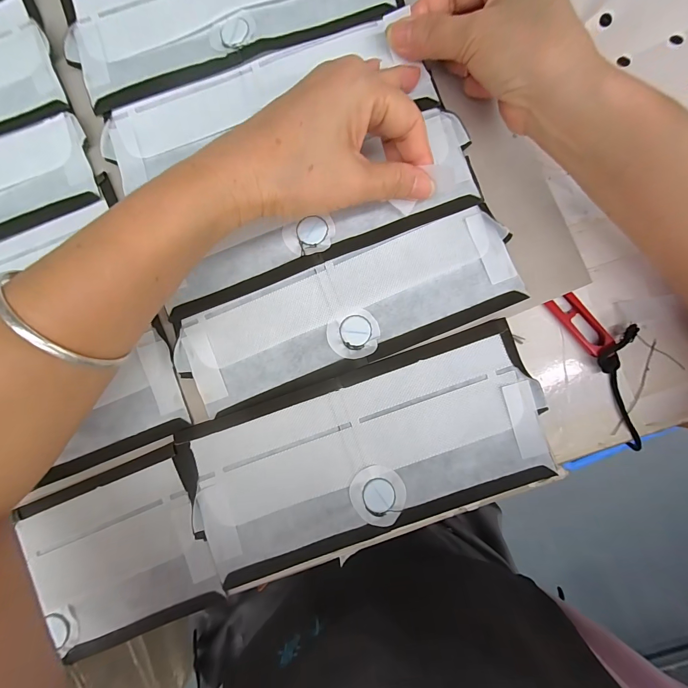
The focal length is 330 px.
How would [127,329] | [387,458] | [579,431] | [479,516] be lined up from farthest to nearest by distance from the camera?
[479,516] → [579,431] → [387,458] → [127,329]

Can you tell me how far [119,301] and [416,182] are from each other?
17.6 cm

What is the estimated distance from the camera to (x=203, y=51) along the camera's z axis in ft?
0.791

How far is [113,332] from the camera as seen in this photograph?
160 mm

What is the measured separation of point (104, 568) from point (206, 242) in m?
0.233

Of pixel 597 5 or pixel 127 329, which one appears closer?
pixel 127 329

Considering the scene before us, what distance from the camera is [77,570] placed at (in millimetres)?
226

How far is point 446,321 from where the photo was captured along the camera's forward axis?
8.96 inches

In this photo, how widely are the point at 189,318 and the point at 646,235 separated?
30.6 cm

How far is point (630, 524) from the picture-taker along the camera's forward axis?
1.403 feet

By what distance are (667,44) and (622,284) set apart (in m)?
0.186

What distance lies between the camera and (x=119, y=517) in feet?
0.745

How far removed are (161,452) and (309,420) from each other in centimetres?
10.5

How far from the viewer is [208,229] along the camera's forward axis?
6.51 inches

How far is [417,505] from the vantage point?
218 millimetres

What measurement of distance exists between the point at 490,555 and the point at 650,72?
49.9 cm

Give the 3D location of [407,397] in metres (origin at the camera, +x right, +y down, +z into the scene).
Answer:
(0.043, 0.037, 0.227)

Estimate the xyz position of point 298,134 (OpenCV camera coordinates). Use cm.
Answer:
(-2.2, -10.1, 15.9)

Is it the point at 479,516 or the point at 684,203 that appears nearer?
the point at 684,203

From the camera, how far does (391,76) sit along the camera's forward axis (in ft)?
0.721

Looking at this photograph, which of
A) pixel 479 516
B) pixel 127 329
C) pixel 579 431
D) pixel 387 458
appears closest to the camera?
pixel 127 329

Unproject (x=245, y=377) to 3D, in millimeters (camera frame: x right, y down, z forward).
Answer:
(-70, 23, 234)

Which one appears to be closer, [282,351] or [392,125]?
[392,125]
